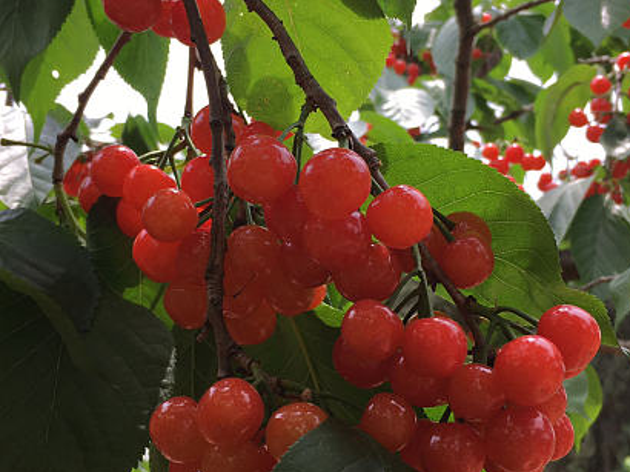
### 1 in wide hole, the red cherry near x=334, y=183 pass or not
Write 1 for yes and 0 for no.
1

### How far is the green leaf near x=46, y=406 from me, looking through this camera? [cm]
approximately 27.5 cm

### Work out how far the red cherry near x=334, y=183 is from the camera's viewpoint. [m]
approximately 0.249 m

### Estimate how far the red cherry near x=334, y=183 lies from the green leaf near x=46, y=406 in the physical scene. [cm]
approximately 8.5 cm

